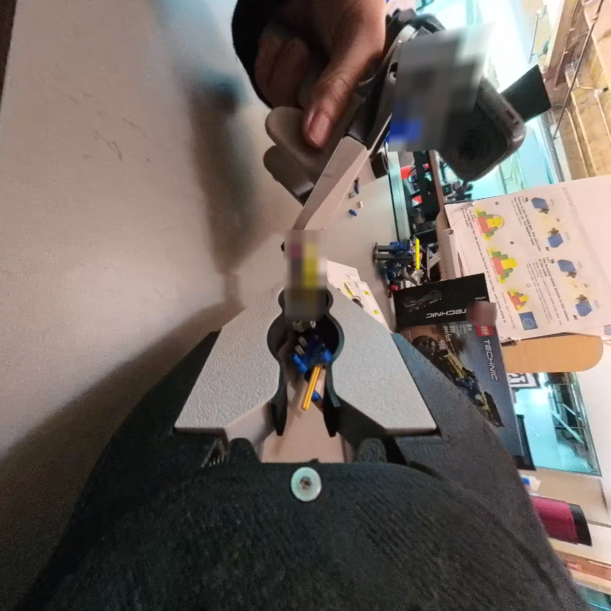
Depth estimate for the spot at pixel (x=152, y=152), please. about 12.9 centimetres
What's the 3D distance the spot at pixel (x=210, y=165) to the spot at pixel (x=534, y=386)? about 282.8 centimetres
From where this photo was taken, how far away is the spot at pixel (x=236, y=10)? about 15.4 centimetres
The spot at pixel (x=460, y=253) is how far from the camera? about 49.4 centimetres
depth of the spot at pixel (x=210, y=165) about 16.0 centimetres
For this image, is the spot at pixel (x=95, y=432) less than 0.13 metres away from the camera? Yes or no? yes
